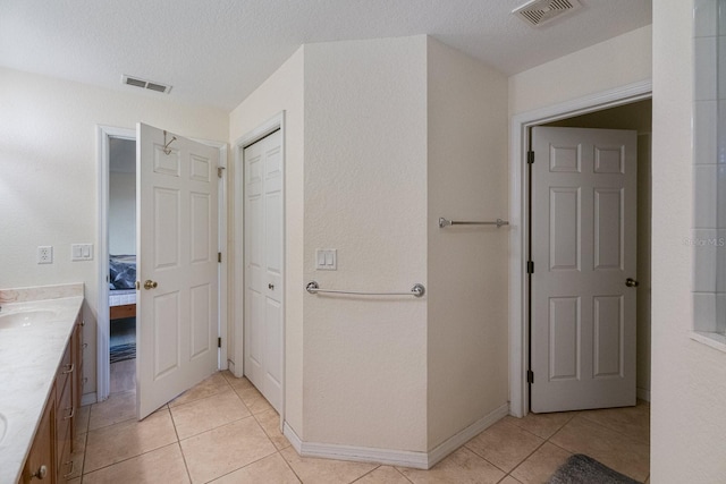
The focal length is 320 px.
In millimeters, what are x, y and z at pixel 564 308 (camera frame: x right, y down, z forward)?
(1401, 466, 2225)

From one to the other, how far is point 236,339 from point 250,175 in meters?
1.39

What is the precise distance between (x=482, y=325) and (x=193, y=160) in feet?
8.04

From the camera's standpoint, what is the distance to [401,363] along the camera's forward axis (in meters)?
1.74

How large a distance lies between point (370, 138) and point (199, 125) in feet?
5.71

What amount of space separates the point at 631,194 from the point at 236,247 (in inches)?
118

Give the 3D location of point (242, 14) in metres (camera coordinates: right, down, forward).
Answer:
(-0.58, -1.10, 1.54)

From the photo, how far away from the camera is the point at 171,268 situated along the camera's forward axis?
7.72ft

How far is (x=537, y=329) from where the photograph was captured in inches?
86.8

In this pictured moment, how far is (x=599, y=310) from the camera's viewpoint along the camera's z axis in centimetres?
225

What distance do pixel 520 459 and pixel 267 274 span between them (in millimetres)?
1948

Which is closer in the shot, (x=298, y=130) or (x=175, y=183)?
(x=298, y=130)

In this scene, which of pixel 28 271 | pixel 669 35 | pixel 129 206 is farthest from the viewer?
pixel 129 206

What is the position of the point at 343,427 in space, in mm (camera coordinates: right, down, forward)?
(-111, 1038, 1785)

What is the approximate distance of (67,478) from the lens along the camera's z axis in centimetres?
150

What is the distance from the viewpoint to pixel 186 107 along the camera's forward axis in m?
2.63

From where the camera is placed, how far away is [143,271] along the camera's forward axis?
7.02 ft

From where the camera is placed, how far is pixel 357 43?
1.74 metres

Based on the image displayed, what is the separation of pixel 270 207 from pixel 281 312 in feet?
2.56

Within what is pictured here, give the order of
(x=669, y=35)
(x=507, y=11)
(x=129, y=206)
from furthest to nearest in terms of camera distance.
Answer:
(x=129, y=206) > (x=507, y=11) > (x=669, y=35)

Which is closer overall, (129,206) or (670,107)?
(670,107)

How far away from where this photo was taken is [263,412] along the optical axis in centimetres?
223

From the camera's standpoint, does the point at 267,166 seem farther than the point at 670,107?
Yes
